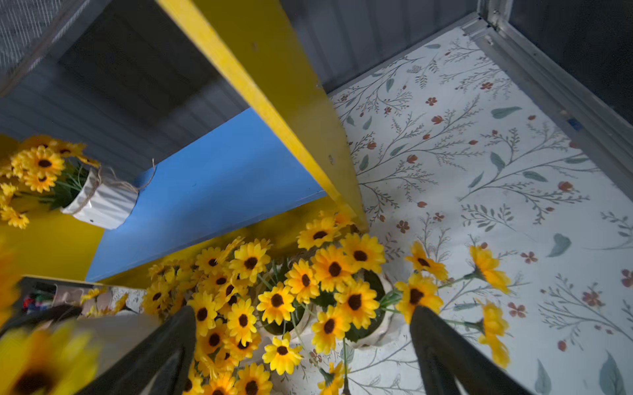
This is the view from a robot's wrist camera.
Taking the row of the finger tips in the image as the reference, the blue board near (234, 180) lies above it.
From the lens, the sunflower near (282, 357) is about 8.2 inches away.
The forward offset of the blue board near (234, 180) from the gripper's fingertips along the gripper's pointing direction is 8.9 inches.
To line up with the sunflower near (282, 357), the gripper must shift left.
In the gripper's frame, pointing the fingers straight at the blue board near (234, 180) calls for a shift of 4.2 inches to the left and 1.5 inches down.
